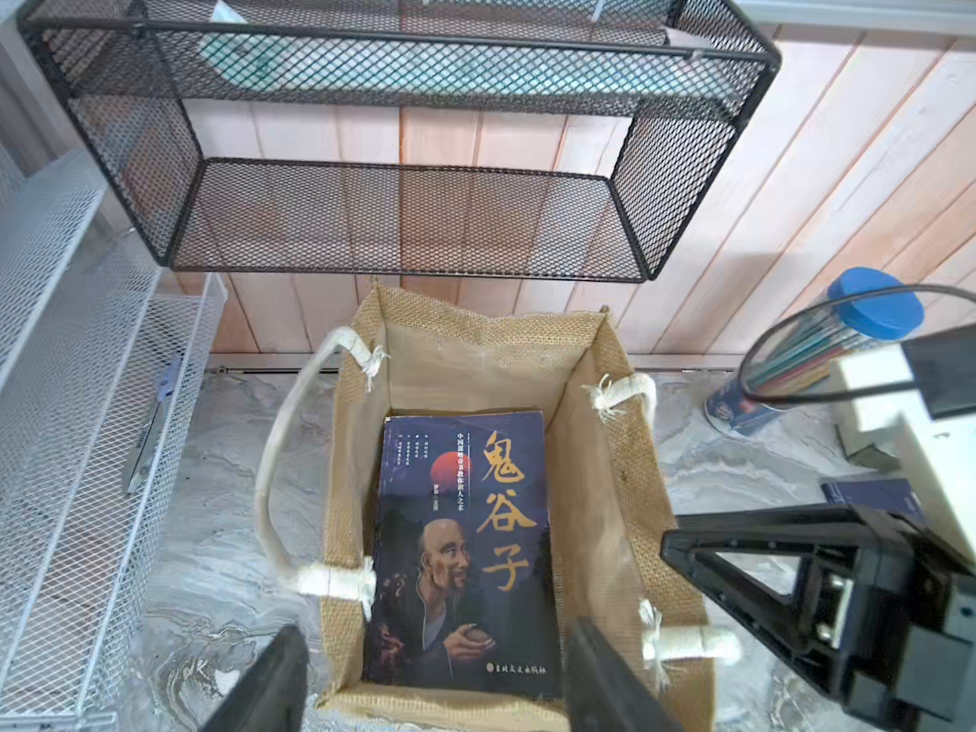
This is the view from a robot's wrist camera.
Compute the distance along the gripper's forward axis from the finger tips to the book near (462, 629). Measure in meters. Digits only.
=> 0.154
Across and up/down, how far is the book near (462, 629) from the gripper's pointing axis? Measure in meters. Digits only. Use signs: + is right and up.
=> (0.020, -0.209)
